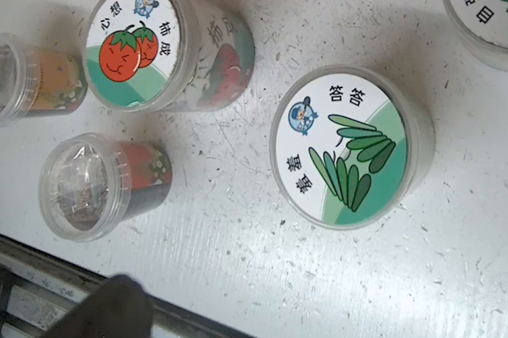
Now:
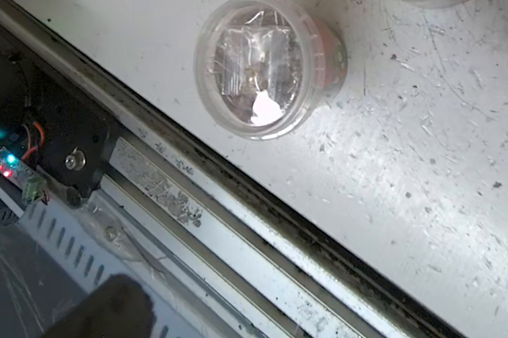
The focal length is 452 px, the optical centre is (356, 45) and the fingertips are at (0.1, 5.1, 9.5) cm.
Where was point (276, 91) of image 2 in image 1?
[98, 200]
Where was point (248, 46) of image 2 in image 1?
[77, 174]
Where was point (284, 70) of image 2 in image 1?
[101, 184]
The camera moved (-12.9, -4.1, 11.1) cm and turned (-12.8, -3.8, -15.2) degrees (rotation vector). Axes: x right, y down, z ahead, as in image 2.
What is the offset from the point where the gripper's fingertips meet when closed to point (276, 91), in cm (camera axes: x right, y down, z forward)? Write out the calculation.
Match in image 1: (98, 200)
Lens distortion: small
With the camera's turn undone = (98, 200) rotated by (12.8, 3.8, 15.2) degrees = (127, 28)
Disparity in x = 127 − 276 = -149 px
Pixels from centre = 127 − 356 = -229 px
Depth = (focal length × move right − pixels from centre × move ahead) ÷ disparity = (452 × (-12.9) − (-229) × 11.1) ÷ (-149) = (-5830.8 − (-2541.9)) ÷ (-149) = -3288.9 ÷ (-149) = 22.1 cm
Right of the camera = (x − centre x) × depth ÷ focal length = (276 − 356) × 22.1 ÷ 452 = -3.9 cm
Down from the camera = (y − centre y) × depth ÷ focal length = (91 − 45) × 22.1 ÷ 452 = 2.2 cm
Offset = (right, down, depth) − fingertips = (-3.9, 2.2, 22.1) − (0.1, 5.1, 9.5) = (-4.0, -2.9, 12.6) cm
Between the fingers? no
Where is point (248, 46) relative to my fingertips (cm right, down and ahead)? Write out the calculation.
Match in image 1: (77, 174)
Lens distortion: small
With the camera's turn undone = (77, 174) rotated by (12.8, 3.8, 15.2) degrees = (112, 0)
Disparity in x = 112 − 248 = -136 px
Pixels from centre = 112 − 356 = -244 px
Depth = (focal length × move right − pixels from centre × move ahead) ÷ disparity = (452 × (-12.9) − (-244) × 11.1) ÷ (-136) = (-5830.8 − (-2708.4)) ÷ (-136) = -3122.4 ÷ (-136) = 23.0 cm
Right of the camera = (x − centre x) × depth ÷ focal length = (248 − 356) × 23.0 ÷ 452 = -5.5 cm
Down from the camera = (y − centre y) × depth ÷ focal length = (46 − 45) × 23.0 ÷ 452 = 0.1 cm
Offset = (right, down, depth) − fingertips = (-5.5, 0.1, 23.0) − (0.1, 5.1, 9.5) = (-5.6, -5.0, 13.5) cm
Between the fingers? no
